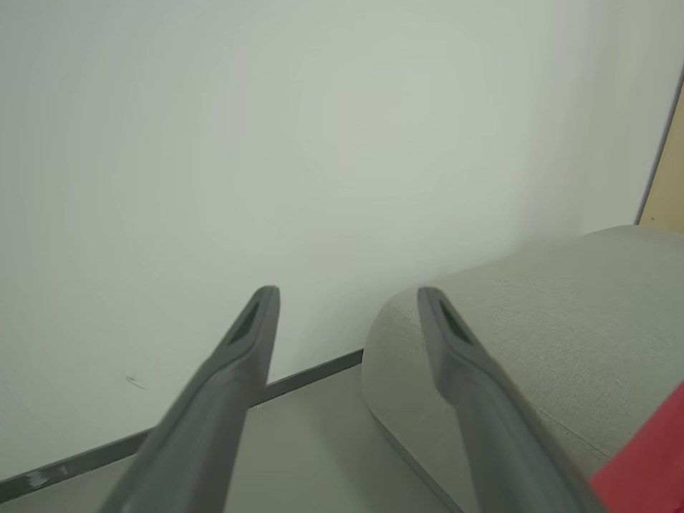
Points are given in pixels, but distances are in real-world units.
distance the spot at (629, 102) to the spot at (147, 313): 174.4 cm
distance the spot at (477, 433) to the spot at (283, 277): 75.9 cm
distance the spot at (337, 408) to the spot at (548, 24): 118.5 cm
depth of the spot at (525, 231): 123.2 cm
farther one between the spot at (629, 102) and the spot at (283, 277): the spot at (629, 102)
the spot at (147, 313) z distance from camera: 68.6 cm
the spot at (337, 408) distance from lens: 87.5 cm
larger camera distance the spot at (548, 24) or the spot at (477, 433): the spot at (548, 24)
